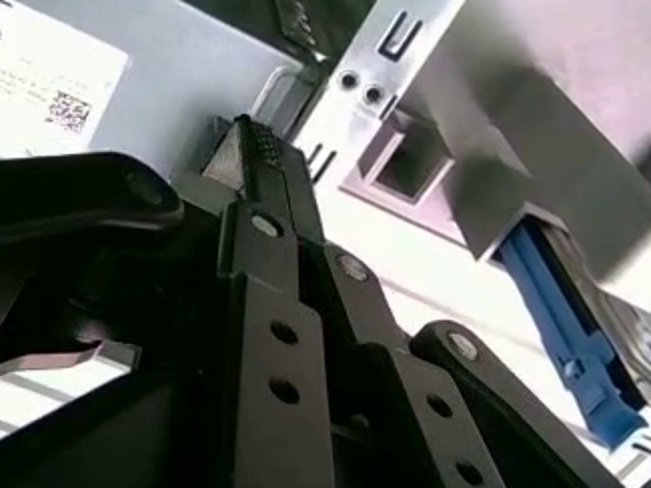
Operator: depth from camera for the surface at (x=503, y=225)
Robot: 37.3 cm
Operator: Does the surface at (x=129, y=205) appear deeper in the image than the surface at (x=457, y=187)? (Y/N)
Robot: N
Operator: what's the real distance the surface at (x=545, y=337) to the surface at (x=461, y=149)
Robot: 10.6 cm
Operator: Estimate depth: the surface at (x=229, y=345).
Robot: 8.8 cm
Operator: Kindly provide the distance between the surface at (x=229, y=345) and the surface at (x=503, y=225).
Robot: 29.9 cm
